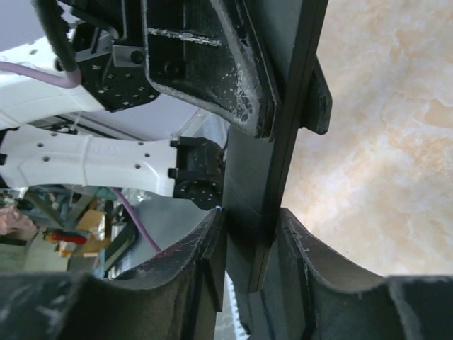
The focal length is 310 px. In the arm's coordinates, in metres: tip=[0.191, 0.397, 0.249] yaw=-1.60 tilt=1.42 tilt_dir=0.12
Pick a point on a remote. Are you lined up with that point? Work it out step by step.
Remote: pixel (273, 156)
Where the gripper would land if lowered straight down: (251, 214)
Offset right in the picture ≈ 0.039 m
Offset up in the picture ≈ 0.004 m
Picture right, in the arm's axes = (cos(yaw), sin(yaw)) = (cos(-1.60), sin(-1.60)) = (-0.029, -1.000)
Picture up, in the arm's axes = (-sin(yaw), cos(yaw)) = (1.000, -0.029)
Move = offset right · picture right + offset up · picture up = 0.039 · (-0.029, -1.000) + 0.004 · (1.000, -0.029) = (0.003, -0.039) m
Target = tip + move = (0.191, 0.397) + (0.003, -0.039) = (0.194, 0.358) m
Length of the move = √(0.003² + (-0.039)²) = 0.039 m
Lined up (within 0.02 m)? 0.039 ≥ 0.02, so no
